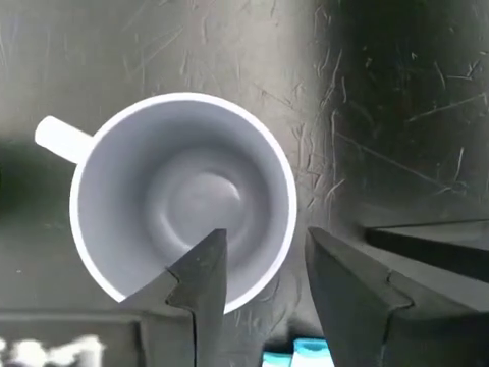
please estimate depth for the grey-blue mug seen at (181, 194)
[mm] 214 millimeters.
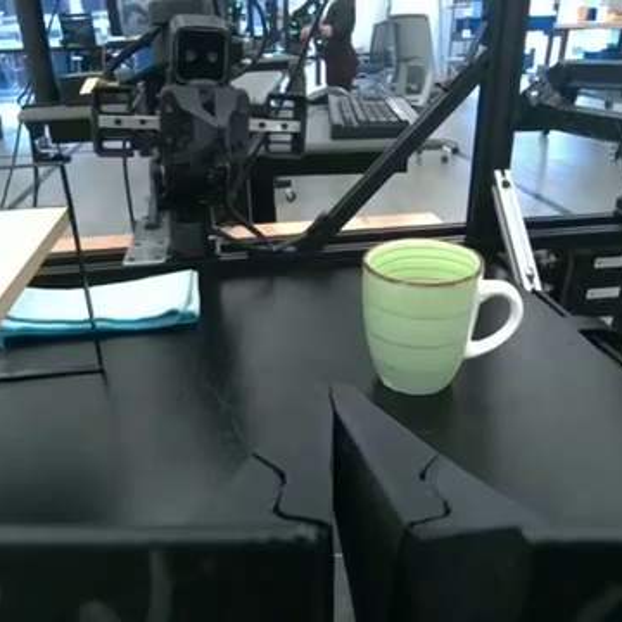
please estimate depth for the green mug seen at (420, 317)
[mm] 396 millimeters.
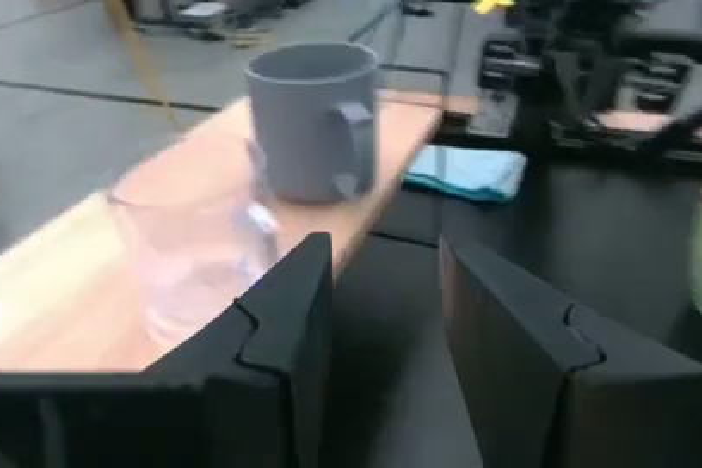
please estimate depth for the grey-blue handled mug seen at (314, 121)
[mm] 337 millimeters.
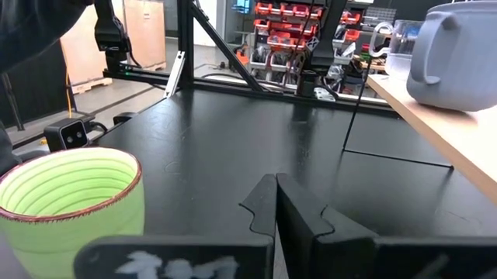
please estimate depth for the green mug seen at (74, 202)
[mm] 211 millimeters.
